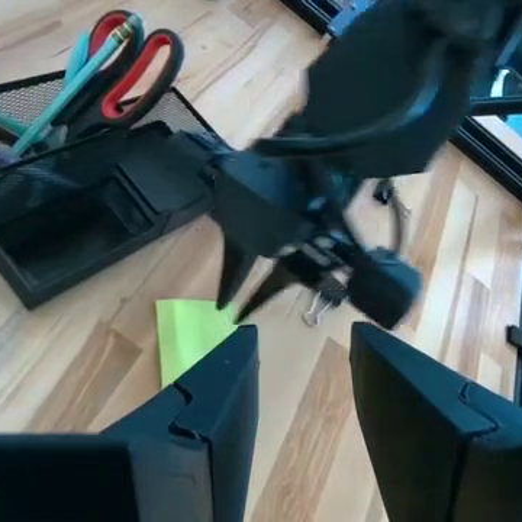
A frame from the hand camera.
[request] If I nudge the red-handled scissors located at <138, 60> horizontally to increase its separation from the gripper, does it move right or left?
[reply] Left.
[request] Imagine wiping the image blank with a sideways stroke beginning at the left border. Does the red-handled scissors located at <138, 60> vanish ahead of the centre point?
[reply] Yes.
